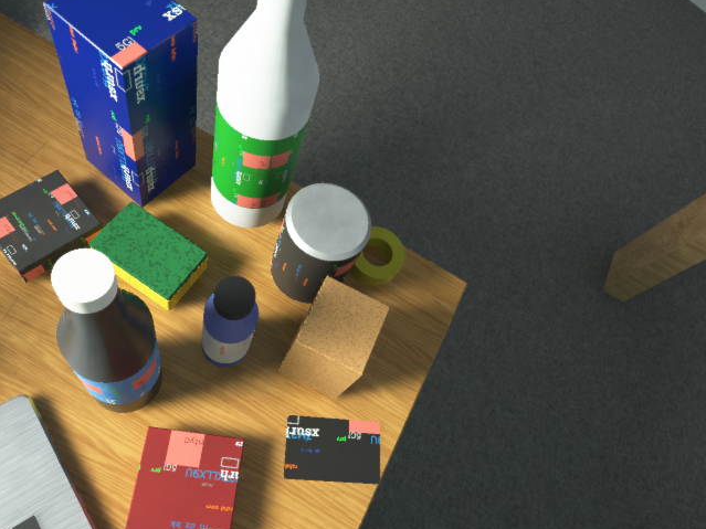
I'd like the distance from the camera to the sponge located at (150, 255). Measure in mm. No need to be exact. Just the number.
511
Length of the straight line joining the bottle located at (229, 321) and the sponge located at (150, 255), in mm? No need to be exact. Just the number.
132
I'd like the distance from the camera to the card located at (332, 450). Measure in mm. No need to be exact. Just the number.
516
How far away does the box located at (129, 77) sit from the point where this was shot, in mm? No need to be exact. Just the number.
406
